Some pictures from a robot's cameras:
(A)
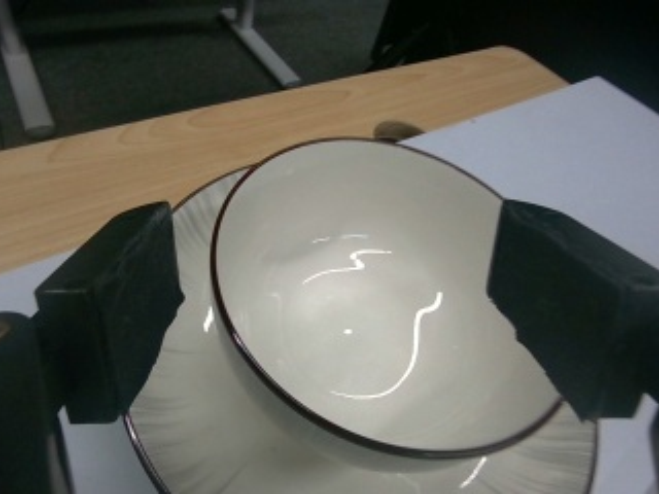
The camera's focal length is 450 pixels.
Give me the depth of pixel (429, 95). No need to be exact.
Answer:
390 mm
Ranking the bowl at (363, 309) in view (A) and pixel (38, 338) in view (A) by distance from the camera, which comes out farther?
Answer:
the bowl at (363, 309) in view (A)
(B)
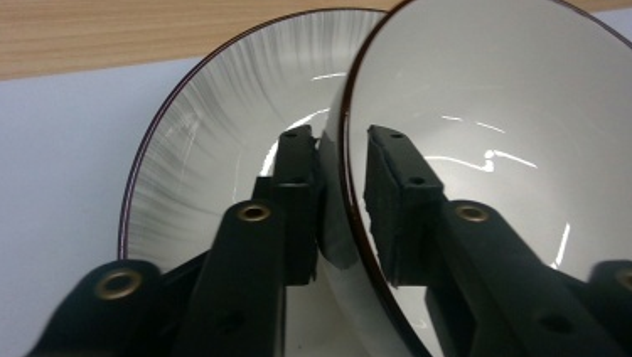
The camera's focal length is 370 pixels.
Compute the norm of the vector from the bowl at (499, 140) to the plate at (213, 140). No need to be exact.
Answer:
119 mm
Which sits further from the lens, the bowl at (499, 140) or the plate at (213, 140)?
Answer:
the bowl
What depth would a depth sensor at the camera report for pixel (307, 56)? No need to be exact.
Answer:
143 mm
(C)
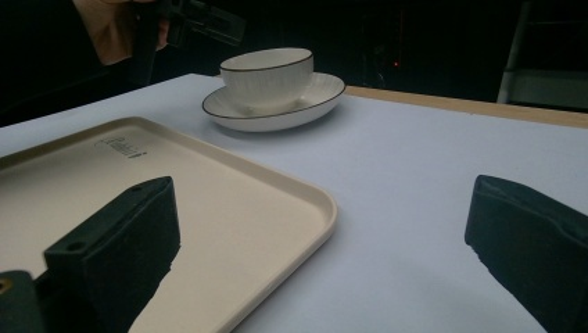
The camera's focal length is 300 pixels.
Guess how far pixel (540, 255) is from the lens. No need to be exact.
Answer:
64 mm
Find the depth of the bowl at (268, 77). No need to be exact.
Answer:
324 mm
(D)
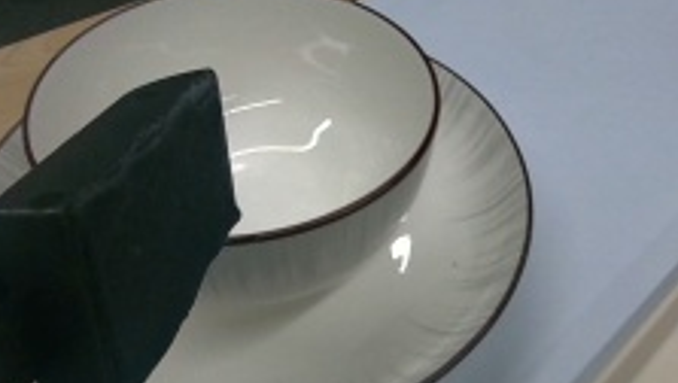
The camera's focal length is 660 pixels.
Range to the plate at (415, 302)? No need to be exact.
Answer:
222 mm
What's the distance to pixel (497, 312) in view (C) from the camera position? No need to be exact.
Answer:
141 mm
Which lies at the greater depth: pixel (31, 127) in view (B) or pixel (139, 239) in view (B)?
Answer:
pixel (31, 127) in view (B)
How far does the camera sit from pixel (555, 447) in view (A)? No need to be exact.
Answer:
166 mm
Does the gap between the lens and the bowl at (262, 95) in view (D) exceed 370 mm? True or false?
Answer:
false
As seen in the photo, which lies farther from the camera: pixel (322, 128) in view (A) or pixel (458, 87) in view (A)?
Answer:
pixel (458, 87) in view (A)
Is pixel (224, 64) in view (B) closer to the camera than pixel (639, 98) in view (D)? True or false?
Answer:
true
